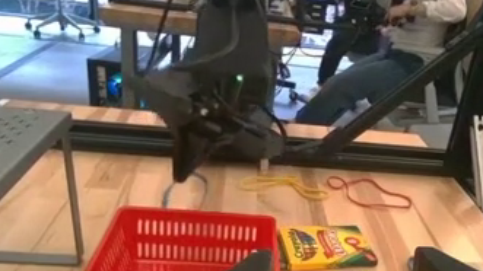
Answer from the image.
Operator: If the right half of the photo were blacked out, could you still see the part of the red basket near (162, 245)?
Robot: yes
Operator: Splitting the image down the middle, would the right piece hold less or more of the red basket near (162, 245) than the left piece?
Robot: less
